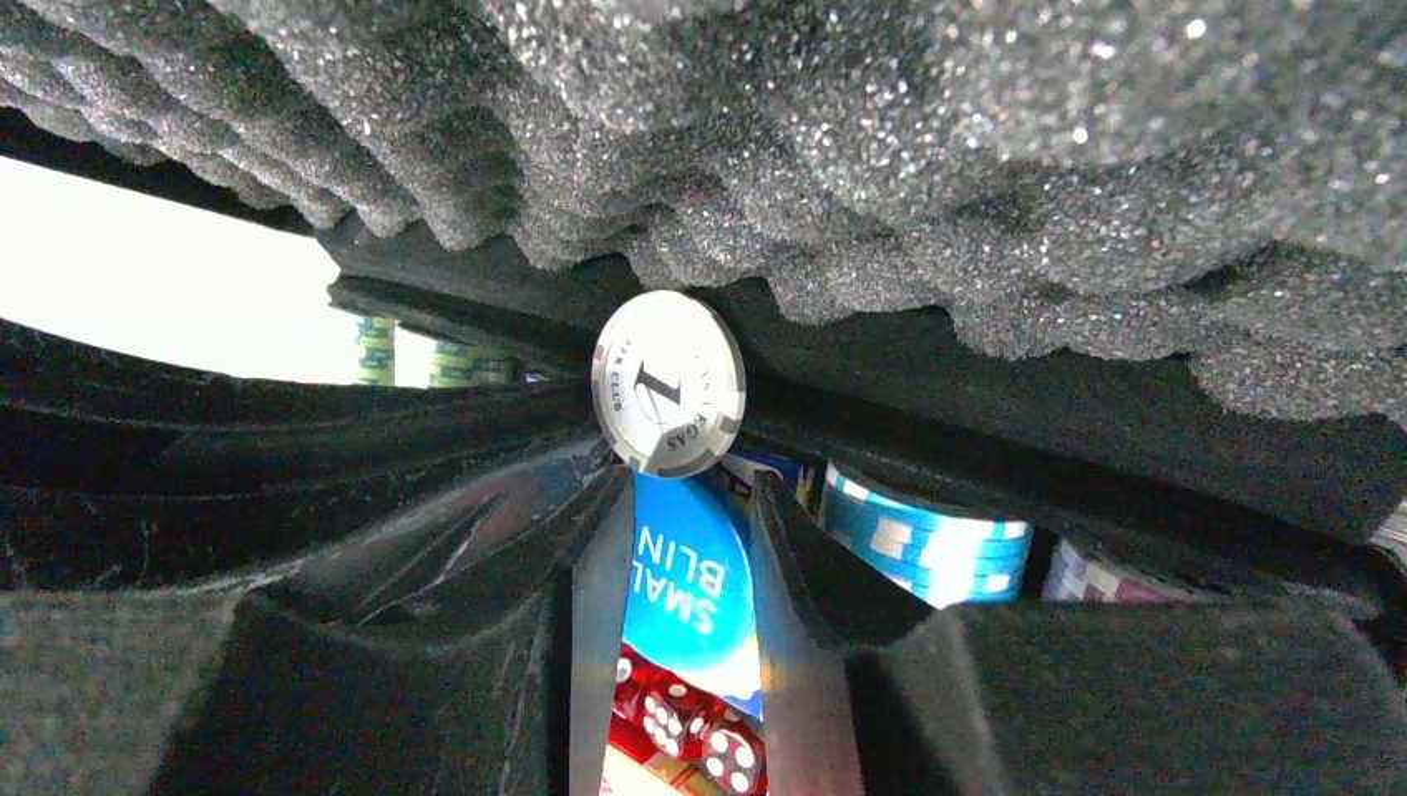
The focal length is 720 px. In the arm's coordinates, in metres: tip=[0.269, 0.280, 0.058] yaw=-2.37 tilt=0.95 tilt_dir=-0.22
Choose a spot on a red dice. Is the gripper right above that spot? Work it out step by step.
Red dice: pixel (672, 722)
Going straight down, the gripper lands at: (708, 479)
Gap right in the picture ≈ -0.021 m
Gap up in the picture ≈ -0.069 m
Picture right, in the arm's axes = (cos(yaw), sin(yaw)) = (cos(-2.37), sin(-2.37)) = (-0.717, -0.697)
Picture up, in the arm's axes = (-sin(yaw), cos(yaw)) = (0.697, -0.717)
Move = gap right * picture right + gap up * picture up = -0.021 * (-0.717, -0.697) + (-0.069) * (0.697, -0.717) = (-0.033, 0.064) m
Goal = tip + move = (0.269, 0.280) + (-0.033, 0.064) = (0.236, 0.344) m
Length of the move = sqrt((-0.033)^2 + 0.064^2) = 0.072 m
Lined up (within 0.02 m)? 0.072 >= 0.02, so no
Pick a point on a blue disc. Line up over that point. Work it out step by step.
Blue disc: pixel (689, 606)
Going straight down, the gripper lands at: (708, 479)
Gap right in the picture ≈ -0.005 m
Gap up in the picture ≈ -0.029 m
Picture right, in the arm's axes = (cos(yaw), sin(yaw)) = (cos(-2.37), sin(-2.37)) = (-0.717, -0.697)
Picture up, in the arm's axes = (-sin(yaw), cos(yaw)) = (0.697, -0.717)
Move = gap right * picture right + gap up * picture up = -0.005 * (-0.717, -0.697) + (-0.029) * (0.697, -0.717) = (-0.017, 0.024) m
Goal = tip + move = (0.269, 0.280) + (-0.017, 0.024) = (0.252, 0.304) m
Length of the move = sqrt((-0.017)^2 + 0.024^2) = 0.029 m
Lined up before the move (within 0.02 m)? 0.029 >= 0.02, so no
